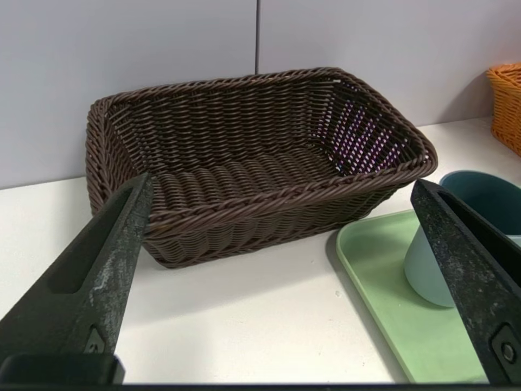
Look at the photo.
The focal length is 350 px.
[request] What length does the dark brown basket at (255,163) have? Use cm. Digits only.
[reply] 29.5
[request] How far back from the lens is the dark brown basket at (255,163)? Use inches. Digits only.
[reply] 17.1
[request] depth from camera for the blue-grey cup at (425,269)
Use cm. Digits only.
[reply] 28.9
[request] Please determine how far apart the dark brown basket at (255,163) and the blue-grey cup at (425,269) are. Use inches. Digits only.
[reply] 8.9
